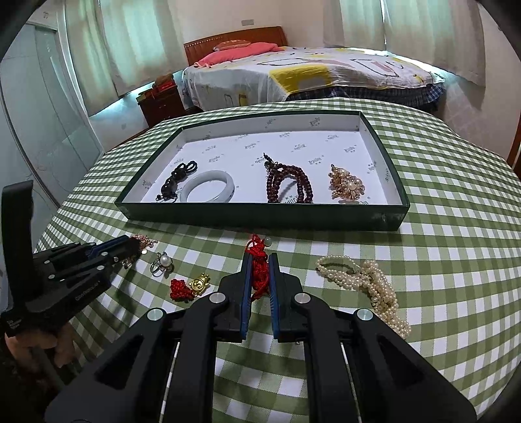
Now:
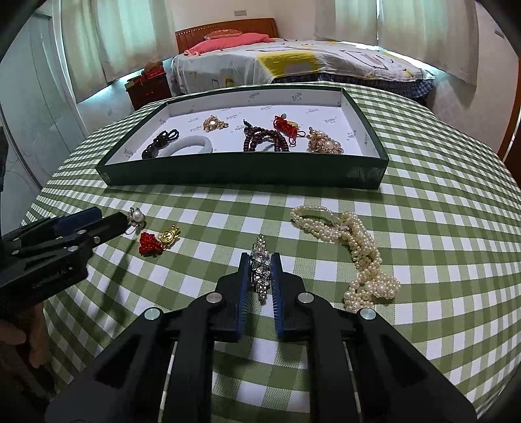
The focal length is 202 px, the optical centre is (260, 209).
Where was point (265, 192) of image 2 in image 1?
[290, 238]
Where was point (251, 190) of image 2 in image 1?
[277, 236]
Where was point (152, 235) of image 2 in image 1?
[182, 281]
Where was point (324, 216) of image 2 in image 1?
[347, 264]
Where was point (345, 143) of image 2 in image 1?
[366, 179]
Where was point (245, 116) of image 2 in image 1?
[264, 146]
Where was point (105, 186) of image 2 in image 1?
[125, 219]
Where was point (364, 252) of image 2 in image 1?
[384, 300]
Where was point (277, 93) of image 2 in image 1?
[295, 119]
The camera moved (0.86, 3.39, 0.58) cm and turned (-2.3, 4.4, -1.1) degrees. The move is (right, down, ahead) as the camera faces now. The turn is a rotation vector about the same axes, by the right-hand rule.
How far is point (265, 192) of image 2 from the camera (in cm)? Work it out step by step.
Same point in image 1: (290, 238)
Lens distortion: small
Without the rotation = (290, 238) rotated by (2.3, -4.4, 1.1) degrees = (274, 230)
Shift in y = 230 - 192 = 38 px
Pixels from centre = 230 - 209 = 21 px
Depth = (focal length × move down - pixels from centre × move ahead) / shift = (202 × 3.39 - 21 × 0.58) / 38 = (684.78 - 12.18) / 38 = 672.6 / 38 = 17.7 cm
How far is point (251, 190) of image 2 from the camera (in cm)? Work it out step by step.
Same point in image 1: (277, 236)
Lens distortion: small
Without the rotation = (277, 236) rotated by (2.3, -4.4, 1.1) degrees = (261, 228)
Shift in y = 228 - 190 = 38 px
Pixels from centre = 228 - 209 = 19 px
Depth = (focal length × move down - pixels from centre × move ahead) / shift = (202 × 3.39 - 19 × 0.58) / 38 = (684.78 - 11.02) / 38 = 673.76 / 38 = 17.7 cm
